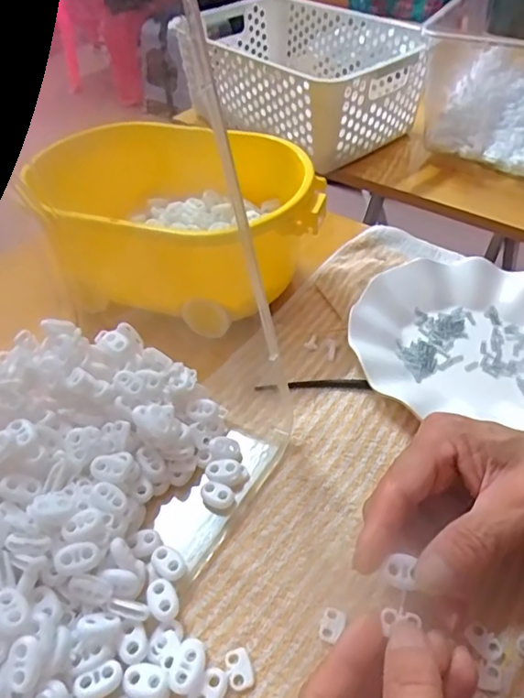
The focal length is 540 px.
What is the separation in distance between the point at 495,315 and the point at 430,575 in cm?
26.4

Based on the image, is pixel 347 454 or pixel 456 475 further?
pixel 347 454

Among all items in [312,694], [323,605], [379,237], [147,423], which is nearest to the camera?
[312,694]

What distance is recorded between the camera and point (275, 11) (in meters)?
0.78

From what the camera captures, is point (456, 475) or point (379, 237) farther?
point (379, 237)

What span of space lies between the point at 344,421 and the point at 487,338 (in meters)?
0.14

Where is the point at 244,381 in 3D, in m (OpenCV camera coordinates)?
(-0.013, 0.024, 0.399)

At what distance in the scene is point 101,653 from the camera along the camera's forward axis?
0.871 feet

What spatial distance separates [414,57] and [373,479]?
49.0 cm

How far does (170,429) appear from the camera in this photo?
1.103 ft

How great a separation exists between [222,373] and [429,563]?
0.653ft

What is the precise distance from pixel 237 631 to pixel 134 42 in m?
2.17

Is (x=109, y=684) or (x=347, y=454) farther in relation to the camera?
(x=347, y=454)

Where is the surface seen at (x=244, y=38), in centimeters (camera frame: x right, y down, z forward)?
(-2.6, -44.6, 78.0)

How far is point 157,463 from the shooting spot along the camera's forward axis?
339 millimetres

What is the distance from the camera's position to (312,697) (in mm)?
226

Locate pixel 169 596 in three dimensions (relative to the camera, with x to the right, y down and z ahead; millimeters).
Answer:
(-49, 132, 290)

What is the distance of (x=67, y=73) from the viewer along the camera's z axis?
2136mm

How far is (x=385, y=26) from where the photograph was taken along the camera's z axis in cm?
67.5

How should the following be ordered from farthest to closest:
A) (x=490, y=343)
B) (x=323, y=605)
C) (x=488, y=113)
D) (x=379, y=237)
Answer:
(x=488, y=113), (x=379, y=237), (x=490, y=343), (x=323, y=605)

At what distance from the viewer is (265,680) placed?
272 millimetres

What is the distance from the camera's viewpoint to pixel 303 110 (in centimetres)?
59.3

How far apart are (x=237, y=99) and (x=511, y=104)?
0.35 metres
